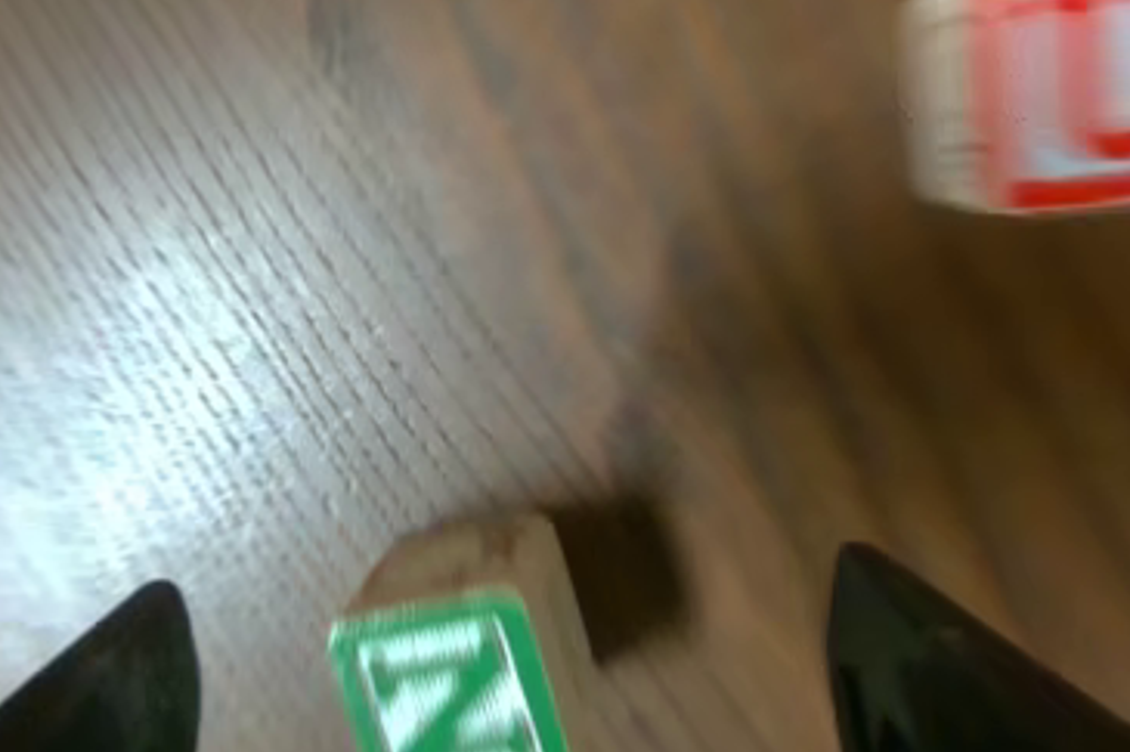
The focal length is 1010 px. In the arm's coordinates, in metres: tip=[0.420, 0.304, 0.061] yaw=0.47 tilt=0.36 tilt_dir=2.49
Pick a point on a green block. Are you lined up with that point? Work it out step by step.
Green block: at (441, 673)
Where the gripper would land: (552, 457)
Offset right in the picture ~ -0.012 m
Offset up in the picture ~ -0.023 m
Picture right, in the arm's axes = (cos(yaw), sin(yaw)) = (cos(0.47), sin(0.47)) = (0.892, 0.453)
Picture up, in the arm's axes = (-sin(yaw), cos(yaw)) = (-0.453, 0.892)
Move = offset right * picture right + offset up * picture up = -0.012 * (0.892, 0.453) + (-0.023) * (-0.453, 0.892) = (0.000, -0.026) m
Target = tip + move = (0.420, 0.304) + (0.000, -0.026) = (0.420, 0.278) m
Length of the move = sqrt(0.000**2 + (-0.026)**2) = 0.026 m
Lined up (within 0.02 m)? 0.026 >= 0.02, so no
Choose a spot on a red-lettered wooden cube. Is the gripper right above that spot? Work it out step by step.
Red-lettered wooden cube: at (1100, 51)
Where the gripper would land: (552, 457)
Offset right in the picture ~ 0.064 m
Offset up in the picture ~ 0.060 m
Picture right, in the arm's axes = (cos(yaw), sin(yaw)) = (cos(0.47), sin(0.47)) = (0.892, 0.453)
Picture up, in the arm's axes = (-sin(yaw), cos(yaw)) = (-0.453, 0.892)
Move = offset right * picture right + offset up * picture up = 0.064 * (0.892, 0.453) + 0.060 * (-0.453, 0.892) = (0.030, 0.083) m
Target = tip + move = (0.420, 0.304) + (0.030, 0.083) = (0.450, 0.387) m
Length of the move = sqrt(0.030**2 + 0.083**2) = 0.088 m
Lined up (within 0.02 m)? 0.088 >= 0.02, so no
